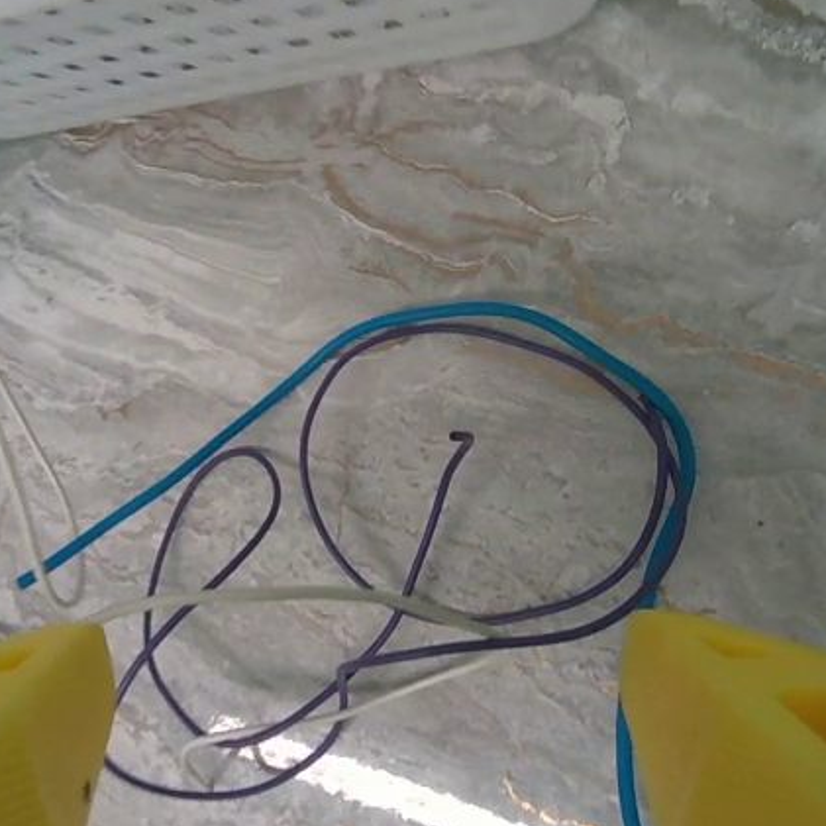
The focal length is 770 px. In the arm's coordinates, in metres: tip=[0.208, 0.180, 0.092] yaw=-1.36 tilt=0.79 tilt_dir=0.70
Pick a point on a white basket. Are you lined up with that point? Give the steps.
White basket: pixel (140, 20)
Spot straight below the gripper: (525, 607)
Gap right in the image ≈ -0.047 m
Gap up in the image ≈ 0.110 m
Image right, in the arm's axes = (cos(yaw), sin(yaw)) = (cos(-1.36), sin(-1.36)) = (0.209, -0.978)
Image up, in the arm's axes = (-sin(yaw), cos(yaw)) = (0.978, 0.209)
Move = gap right * image right + gap up * image up = -0.047 * (0.209, -0.978) + 0.110 * (0.978, 0.209) = (0.098, 0.069) m
Goal = tip + move = (0.208, 0.180) + (0.098, 0.069) = (0.306, 0.249) m
Length of the move = sqrt(0.098^2 + 0.069^2) = 0.120 m
Lined up (within 0.02 m)? 0.120 >= 0.02, so no
